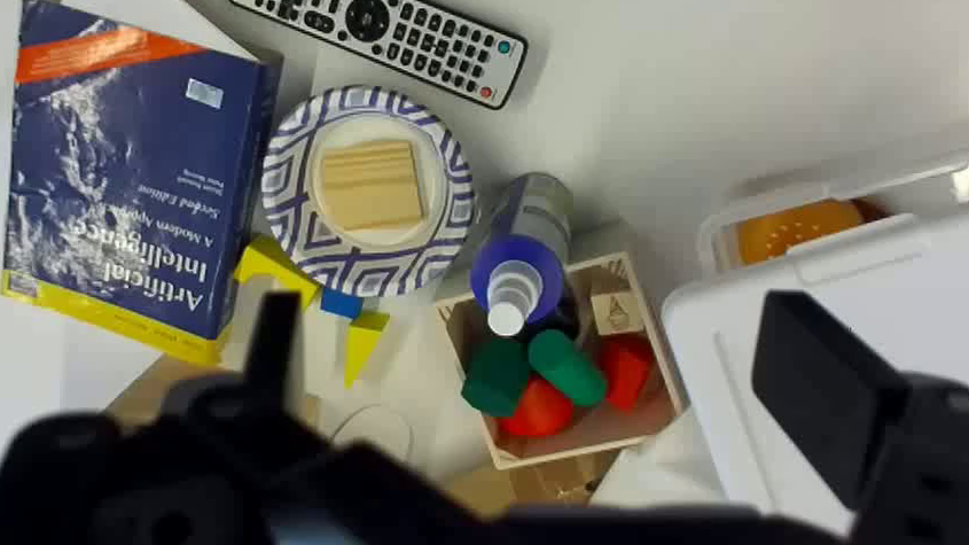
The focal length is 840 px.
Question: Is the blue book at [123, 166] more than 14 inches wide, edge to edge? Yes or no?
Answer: no

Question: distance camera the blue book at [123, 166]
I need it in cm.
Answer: approximately 60.5 centimeters

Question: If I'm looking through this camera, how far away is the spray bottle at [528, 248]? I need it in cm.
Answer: approximately 45.7 centimeters

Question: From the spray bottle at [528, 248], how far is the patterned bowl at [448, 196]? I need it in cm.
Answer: approximately 11.9 centimeters

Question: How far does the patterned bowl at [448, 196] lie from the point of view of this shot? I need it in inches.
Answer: approximately 22.3 inches

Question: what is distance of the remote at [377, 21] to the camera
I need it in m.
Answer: approximately 0.559 meters

